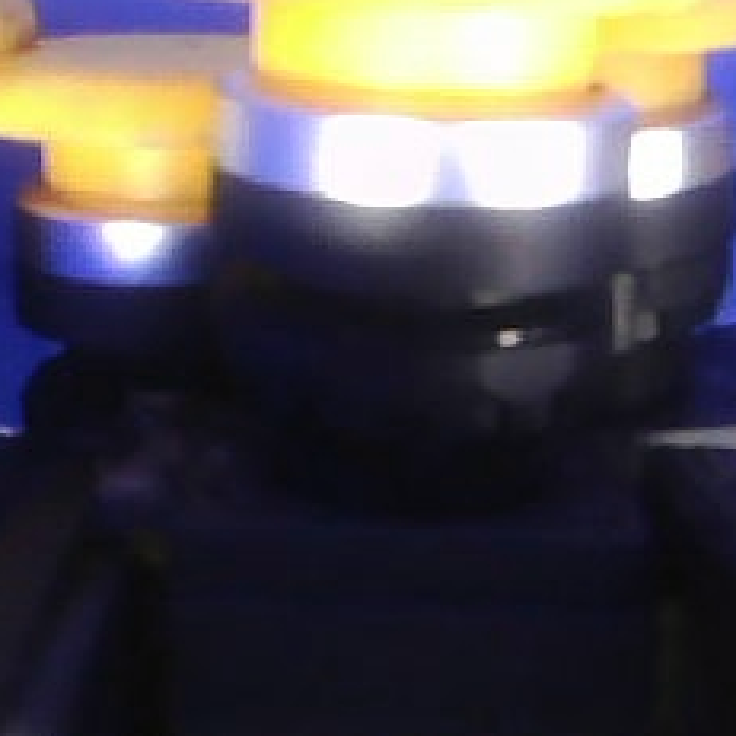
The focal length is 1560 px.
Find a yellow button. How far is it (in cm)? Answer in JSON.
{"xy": [116, 106], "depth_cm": 12.1}
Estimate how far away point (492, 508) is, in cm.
10.6
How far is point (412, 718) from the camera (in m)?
0.105
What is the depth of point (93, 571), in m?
0.101
